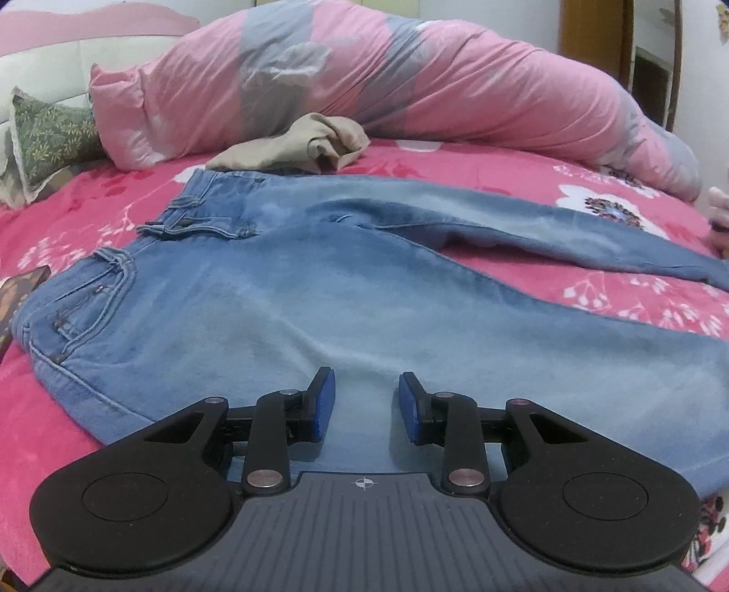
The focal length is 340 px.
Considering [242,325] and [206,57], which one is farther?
[206,57]

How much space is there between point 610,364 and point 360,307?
158 mm

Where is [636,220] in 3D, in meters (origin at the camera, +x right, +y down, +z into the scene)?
(0.466, -0.136, 0.438)

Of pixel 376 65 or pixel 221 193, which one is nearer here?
pixel 221 193

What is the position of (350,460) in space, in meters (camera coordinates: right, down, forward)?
(-0.006, 0.062, 0.121)

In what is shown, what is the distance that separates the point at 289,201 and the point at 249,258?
0.112 metres

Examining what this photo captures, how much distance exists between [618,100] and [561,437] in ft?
3.026

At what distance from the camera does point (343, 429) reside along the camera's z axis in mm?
133

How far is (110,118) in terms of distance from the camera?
41.9 cm

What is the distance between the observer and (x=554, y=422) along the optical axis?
79 mm

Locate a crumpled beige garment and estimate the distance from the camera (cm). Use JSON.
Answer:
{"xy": [301, 145], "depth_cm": 38.9}

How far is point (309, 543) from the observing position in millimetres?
45

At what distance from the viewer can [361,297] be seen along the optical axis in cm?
19.4

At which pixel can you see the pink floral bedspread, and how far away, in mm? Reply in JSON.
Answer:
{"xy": [82, 213], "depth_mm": 355}

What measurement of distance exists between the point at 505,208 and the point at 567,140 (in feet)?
1.518

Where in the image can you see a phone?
(19, 292)

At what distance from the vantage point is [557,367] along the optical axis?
0.167m

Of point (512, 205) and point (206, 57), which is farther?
point (206, 57)

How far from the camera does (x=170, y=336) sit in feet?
0.525

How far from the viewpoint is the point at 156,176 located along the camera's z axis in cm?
47.5
